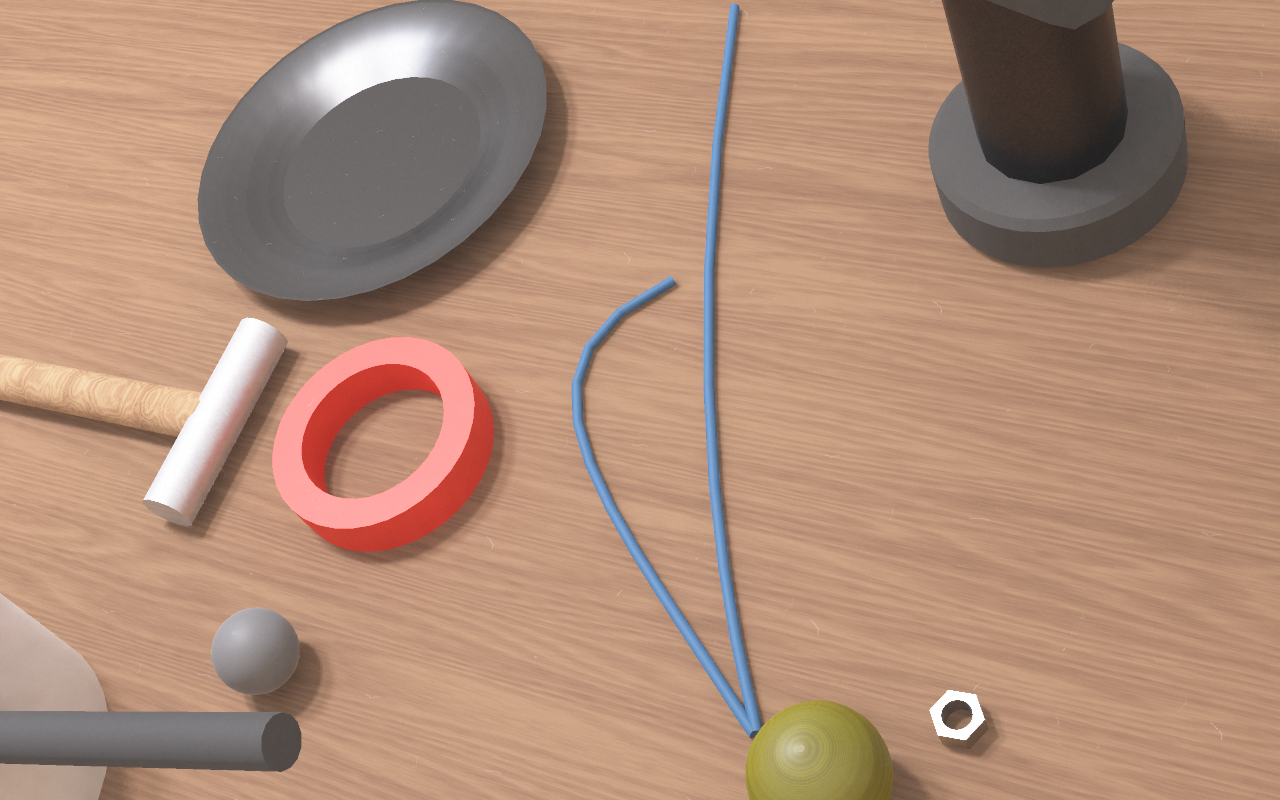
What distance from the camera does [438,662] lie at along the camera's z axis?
0.780 meters

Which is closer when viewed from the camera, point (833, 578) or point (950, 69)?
point (833, 578)

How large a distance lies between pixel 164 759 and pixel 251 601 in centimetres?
17.3

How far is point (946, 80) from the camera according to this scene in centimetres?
86.5

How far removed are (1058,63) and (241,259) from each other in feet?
1.503

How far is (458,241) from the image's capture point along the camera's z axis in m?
0.889

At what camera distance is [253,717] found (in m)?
0.647

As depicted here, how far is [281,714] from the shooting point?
25.49 inches

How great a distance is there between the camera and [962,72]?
744 mm

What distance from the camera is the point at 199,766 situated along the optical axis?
660 millimetres

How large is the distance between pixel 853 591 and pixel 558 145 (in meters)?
0.325

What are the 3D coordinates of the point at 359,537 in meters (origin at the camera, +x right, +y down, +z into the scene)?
(-0.133, 0.065, 0.814)

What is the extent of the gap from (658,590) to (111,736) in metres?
0.235

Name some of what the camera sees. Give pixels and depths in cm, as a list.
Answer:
- plate (372,150): 97.0 cm

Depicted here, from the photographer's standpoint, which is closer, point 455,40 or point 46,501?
point 46,501

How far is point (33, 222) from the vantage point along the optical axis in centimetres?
104.1

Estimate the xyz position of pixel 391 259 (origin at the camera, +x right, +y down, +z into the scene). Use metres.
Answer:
(-0.131, -0.074, 0.908)

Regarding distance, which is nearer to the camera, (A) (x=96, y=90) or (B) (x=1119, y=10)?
(B) (x=1119, y=10)
